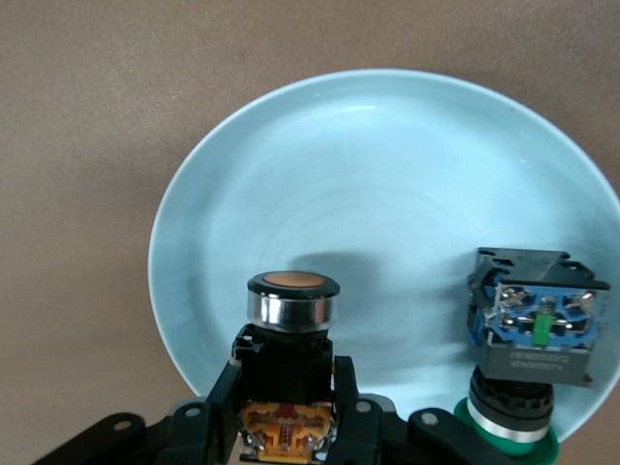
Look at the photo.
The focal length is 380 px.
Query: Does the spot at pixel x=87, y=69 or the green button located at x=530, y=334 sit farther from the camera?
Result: The spot at pixel x=87, y=69 is more distant.
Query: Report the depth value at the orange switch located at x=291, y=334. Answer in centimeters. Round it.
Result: Its depth is about 13 centimeters.
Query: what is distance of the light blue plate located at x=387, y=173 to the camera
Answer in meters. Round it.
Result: Around 0.14 meters.
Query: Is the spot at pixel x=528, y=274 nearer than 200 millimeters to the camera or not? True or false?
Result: true
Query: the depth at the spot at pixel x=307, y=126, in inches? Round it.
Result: Estimated at 5 inches.
